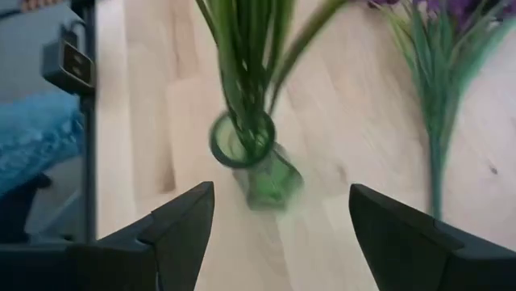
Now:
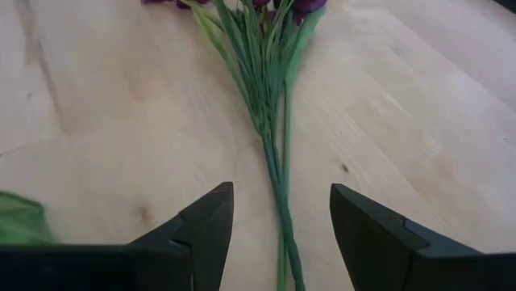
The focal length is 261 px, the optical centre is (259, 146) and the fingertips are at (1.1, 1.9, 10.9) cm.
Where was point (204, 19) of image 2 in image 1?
[398, 31]
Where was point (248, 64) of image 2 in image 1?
[430, 74]
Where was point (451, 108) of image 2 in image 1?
out of view
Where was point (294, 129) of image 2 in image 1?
[457, 134]
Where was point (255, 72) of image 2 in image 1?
[436, 82]
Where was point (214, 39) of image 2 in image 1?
[407, 54]
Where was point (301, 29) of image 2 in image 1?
[489, 40]
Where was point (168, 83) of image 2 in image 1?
[358, 80]
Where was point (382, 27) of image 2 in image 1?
out of view
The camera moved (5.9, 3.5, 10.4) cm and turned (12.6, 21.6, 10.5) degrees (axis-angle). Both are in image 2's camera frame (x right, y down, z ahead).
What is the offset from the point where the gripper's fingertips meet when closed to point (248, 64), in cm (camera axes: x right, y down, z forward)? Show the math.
In image 1: (430, 74)
Lens distortion: small
With the camera's turn undone = (430, 74) rotated by (-12.6, -21.6, -10.5) degrees = (301, 123)
Shift in y = 123 - 64 = 59 px
Pixels from centre = 123 - 146 = -23 px
Depth = (focal length × move down - pixels from centre × move ahead) / shift = (261 × 3.5 - (-23) × 10.4) / 59 = (913.5 - (-239.2)) / 59 = 1152.7 / 59 = 19.5 cm
Right of the camera = (x - centre x) × depth / focal length = (248 - 259) × 19.5 / 261 = -0.8 cm
Down from the camera = (y - centre y) × depth / focal length = (64 - 146) × 19.5 / 261 = -6.1 cm
Offset = (right, down, depth) - fingertips = (-0.8, -6.1, 19.5) - (1.1, 1.9, 10.9) = (-1.9, -8.0, 8.6) cm
Between the fingers? no
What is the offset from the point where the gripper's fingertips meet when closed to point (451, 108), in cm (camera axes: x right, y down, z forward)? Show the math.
In image 1: out of view, so can't triangulate
Estimated depth ≈ 22.5 cm
Right of the camera ≈ 16.9 cm
Down from the camera ≈ -3.3 cm
Offset = (right, down, depth) - fingertips = (16.9, -3.3, 22.5) - (1.1, 1.9, 10.9) = (15.8, -5.2, 11.6) cm
Between the fingers? no
